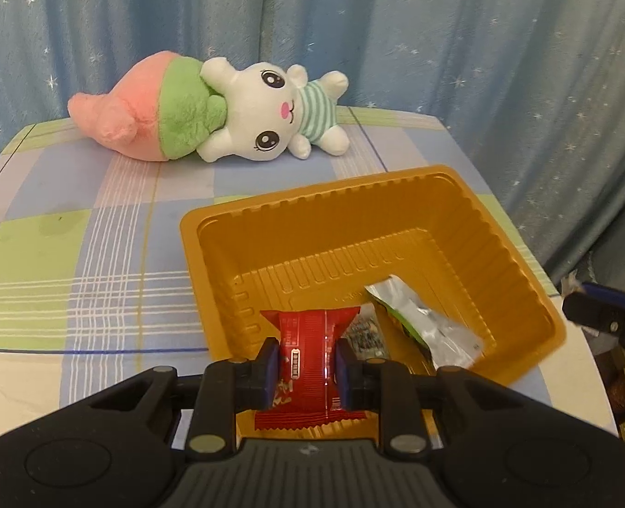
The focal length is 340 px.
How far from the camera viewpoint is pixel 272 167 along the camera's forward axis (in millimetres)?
415

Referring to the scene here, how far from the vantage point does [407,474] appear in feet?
0.165

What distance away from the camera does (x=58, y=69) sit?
42.9 centimetres

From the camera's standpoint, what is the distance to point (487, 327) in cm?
30.3

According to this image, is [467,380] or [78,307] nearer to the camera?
[467,380]

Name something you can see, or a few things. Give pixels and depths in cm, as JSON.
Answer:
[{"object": "small dark patterned packet", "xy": [366, 337], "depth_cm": 25.8}, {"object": "orange plastic tray", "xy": [492, 247], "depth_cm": 29.5}, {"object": "plush rabbit", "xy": [267, 113], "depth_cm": 36.6}, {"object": "red snack packet", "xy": [309, 367], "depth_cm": 14.0}]

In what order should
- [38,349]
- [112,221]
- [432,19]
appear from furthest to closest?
[432,19] > [112,221] > [38,349]

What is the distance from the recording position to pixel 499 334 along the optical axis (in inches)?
11.47

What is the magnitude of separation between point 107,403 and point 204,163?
0.376m

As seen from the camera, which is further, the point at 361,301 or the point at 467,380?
the point at 361,301

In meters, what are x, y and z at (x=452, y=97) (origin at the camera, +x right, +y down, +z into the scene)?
(0.320, -0.360, 0.685)

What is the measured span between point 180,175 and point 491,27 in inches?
26.73

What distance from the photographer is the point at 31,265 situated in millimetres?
277

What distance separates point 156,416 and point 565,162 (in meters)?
1.237

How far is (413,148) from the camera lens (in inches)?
19.38

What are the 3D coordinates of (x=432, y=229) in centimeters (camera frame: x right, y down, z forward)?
(13.0, -2.7, 35.8)

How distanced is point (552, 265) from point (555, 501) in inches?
56.15

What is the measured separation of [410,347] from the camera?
0.909ft
